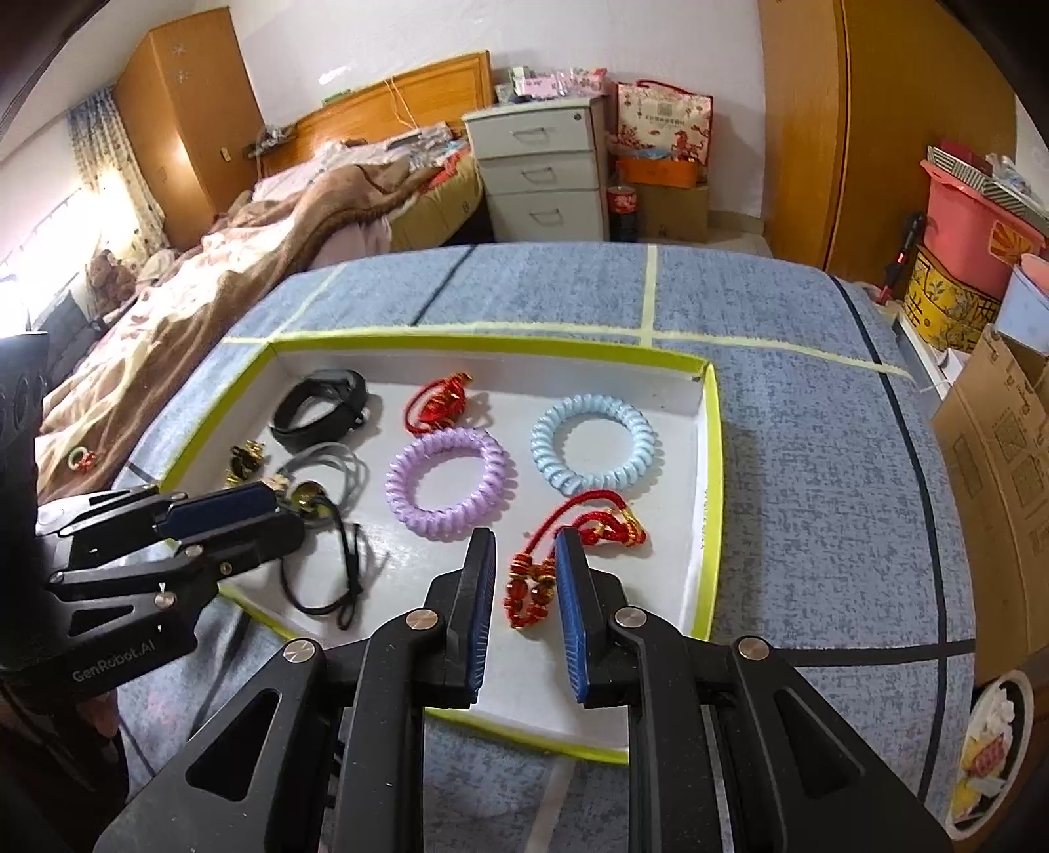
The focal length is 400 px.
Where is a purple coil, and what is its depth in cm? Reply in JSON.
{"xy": [453, 520], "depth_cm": 15.5}
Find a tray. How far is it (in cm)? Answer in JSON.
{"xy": [668, 575], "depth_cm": 13.3}
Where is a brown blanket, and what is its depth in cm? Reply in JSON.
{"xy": [183, 338], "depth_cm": 53.5}
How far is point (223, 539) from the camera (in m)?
0.112
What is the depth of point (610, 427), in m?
0.177
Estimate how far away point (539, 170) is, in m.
1.052
